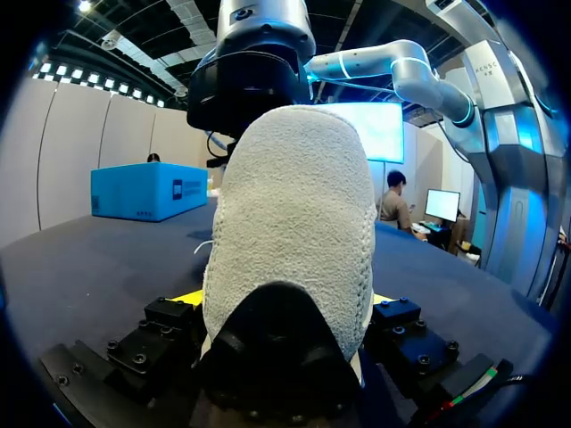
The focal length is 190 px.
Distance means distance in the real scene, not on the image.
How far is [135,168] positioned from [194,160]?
8.134 ft

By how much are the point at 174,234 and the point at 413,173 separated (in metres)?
2.69

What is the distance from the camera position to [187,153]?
2378 millimetres

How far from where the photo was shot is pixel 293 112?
0.09m

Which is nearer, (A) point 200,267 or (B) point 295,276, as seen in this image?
(B) point 295,276

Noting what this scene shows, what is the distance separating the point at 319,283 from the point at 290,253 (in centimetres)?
1.6

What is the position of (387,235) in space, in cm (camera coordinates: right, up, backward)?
(25.0, -4.2, -40.4)

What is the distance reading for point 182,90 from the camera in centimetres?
373.6

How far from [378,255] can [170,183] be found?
492mm

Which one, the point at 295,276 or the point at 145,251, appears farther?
the point at 145,251

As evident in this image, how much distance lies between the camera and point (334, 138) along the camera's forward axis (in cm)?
8.5

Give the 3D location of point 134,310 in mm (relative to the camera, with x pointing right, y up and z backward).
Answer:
(-120, -74, -102)

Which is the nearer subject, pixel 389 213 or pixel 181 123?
pixel 389 213

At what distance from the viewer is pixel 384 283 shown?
0.607 ft

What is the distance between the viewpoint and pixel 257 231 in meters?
0.08

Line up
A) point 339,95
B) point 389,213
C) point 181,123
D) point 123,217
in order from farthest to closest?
point 339,95 → point 181,123 → point 389,213 → point 123,217

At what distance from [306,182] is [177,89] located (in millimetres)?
5839

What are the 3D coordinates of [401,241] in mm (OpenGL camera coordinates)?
(268, -51, -366)

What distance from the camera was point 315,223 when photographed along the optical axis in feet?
0.24

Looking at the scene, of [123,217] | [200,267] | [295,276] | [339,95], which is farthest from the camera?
[339,95]

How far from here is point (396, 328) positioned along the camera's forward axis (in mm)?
66

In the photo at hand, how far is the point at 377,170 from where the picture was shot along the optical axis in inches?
71.53
